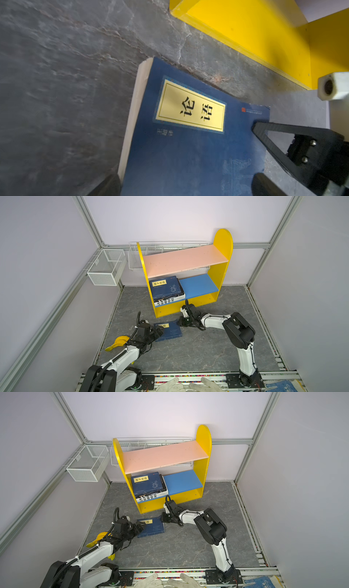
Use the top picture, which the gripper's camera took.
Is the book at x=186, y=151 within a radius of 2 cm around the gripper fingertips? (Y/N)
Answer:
N
